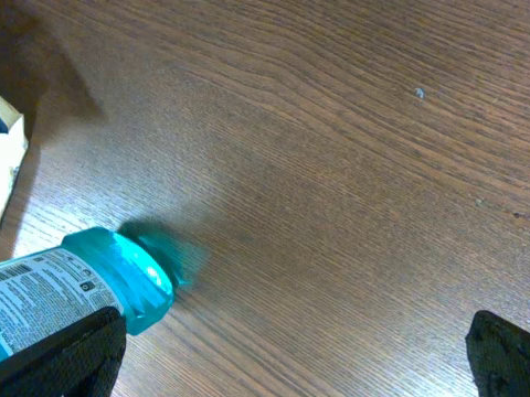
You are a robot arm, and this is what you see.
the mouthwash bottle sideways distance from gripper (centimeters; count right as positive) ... -12.5
